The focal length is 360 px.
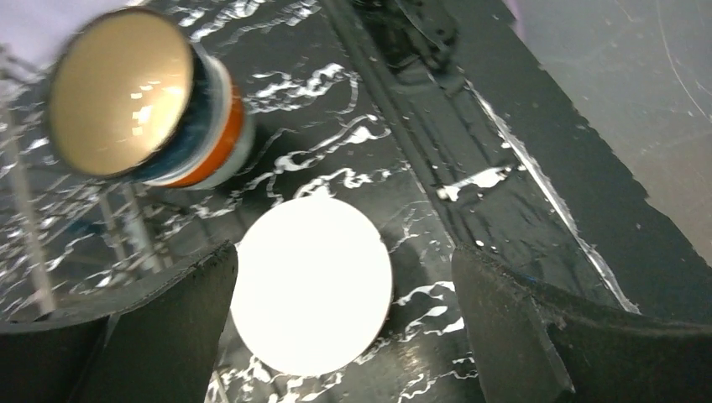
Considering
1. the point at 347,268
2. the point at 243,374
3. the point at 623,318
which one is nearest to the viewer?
the point at 623,318

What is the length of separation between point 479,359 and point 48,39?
693mm

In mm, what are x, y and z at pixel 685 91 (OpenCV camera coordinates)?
(244, -82, 260)

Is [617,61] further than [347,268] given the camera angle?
Yes

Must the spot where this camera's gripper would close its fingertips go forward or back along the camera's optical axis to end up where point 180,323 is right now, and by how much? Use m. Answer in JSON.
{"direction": "back", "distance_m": 0.051}

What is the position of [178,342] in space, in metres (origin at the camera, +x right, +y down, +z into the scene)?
(-0.046, 0.037, 0.097)

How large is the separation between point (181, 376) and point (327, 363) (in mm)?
139

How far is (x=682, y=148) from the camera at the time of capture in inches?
9.86

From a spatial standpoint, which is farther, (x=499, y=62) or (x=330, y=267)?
(x=499, y=62)

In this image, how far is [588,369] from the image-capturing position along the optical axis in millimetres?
64

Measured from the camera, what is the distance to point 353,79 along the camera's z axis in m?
0.35

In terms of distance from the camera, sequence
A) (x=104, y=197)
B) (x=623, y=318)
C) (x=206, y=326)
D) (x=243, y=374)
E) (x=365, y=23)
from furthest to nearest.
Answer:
1. (x=104, y=197)
2. (x=365, y=23)
3. (x=243, y=374)
4. (x=206, y=326)
5. (x=623, y=318)

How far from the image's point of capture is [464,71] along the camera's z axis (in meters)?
0.32

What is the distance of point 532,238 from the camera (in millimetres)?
266

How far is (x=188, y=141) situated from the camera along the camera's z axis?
24.7 centimetres

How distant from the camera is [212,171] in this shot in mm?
297

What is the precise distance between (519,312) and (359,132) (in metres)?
0.26

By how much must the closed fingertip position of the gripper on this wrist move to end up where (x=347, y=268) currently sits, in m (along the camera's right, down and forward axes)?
(0.001, 0.026, 0.101)

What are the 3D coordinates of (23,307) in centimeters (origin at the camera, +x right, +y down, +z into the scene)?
(-36.9, 11.6, 40.6)

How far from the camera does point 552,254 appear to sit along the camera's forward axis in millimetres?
260

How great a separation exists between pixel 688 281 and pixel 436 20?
279 mm

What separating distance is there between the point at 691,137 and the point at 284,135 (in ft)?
1.06

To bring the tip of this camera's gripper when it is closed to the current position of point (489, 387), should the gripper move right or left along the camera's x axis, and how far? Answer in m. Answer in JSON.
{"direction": "right", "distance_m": 0.045}

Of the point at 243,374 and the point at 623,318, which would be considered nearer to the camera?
the point at 623,318

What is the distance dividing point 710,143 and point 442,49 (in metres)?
0.21

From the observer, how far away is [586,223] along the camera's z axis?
256 mm

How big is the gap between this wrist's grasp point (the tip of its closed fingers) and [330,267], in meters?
0.11
